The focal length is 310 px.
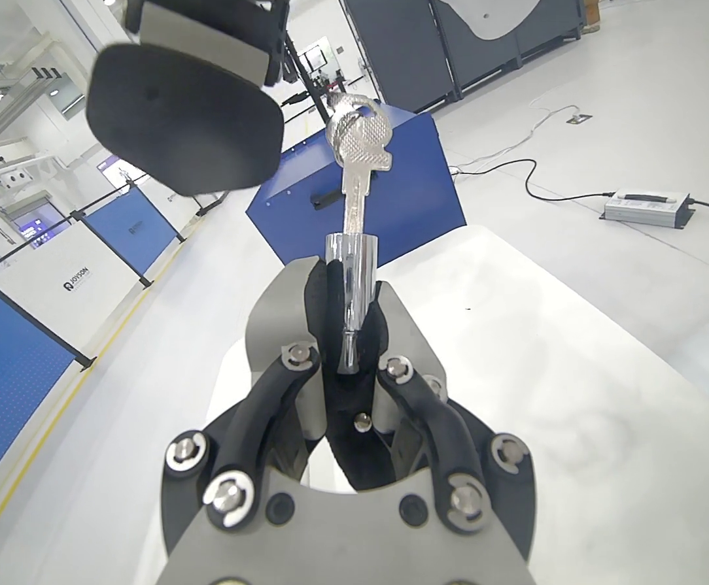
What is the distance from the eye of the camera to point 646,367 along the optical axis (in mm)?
290

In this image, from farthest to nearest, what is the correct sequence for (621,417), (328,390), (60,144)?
(60,144), (621,417), (328,390)

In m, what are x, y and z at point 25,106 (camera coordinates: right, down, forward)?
(-4.878, -2.761, 4.099)

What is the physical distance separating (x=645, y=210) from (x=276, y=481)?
1.584 meters

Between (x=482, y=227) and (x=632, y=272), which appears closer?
(x=482, y=227)

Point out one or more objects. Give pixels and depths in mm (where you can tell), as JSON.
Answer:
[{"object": "key ring", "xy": [345, 102]}, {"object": "keyhole", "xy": [348, 236]}, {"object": "lock", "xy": [352, 271], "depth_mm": 107}]

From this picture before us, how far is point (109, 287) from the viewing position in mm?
3469

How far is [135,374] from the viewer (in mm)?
2235

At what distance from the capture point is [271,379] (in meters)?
0.077

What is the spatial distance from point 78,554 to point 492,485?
6.459 feet

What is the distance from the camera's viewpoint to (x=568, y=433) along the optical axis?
282 millimetres

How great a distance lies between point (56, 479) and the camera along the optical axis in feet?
5.523

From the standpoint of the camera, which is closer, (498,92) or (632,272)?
(632,272)

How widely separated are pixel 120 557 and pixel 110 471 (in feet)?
1.820

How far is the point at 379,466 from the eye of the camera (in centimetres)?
10.6

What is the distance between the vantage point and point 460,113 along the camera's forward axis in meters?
3.291

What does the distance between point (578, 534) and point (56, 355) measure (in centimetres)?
369.2

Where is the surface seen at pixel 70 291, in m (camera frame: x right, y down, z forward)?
(-2.866, -0.006, 3.000)
